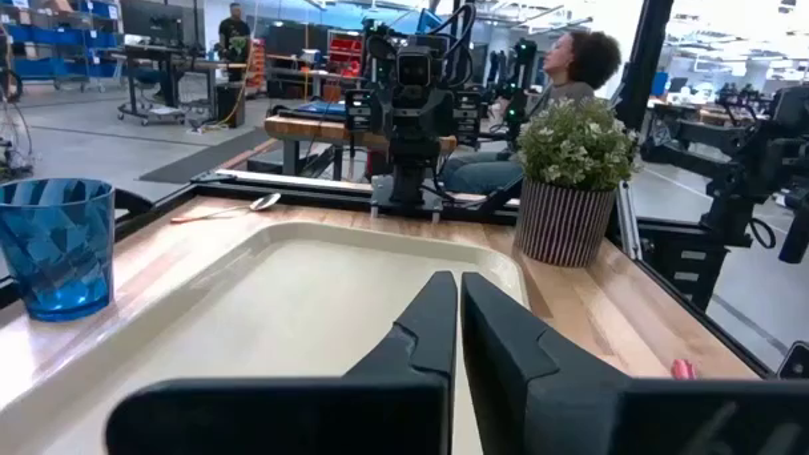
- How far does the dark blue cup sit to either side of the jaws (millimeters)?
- 320 mm to the left
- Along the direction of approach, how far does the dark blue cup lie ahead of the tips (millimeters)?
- roughly 235 mm
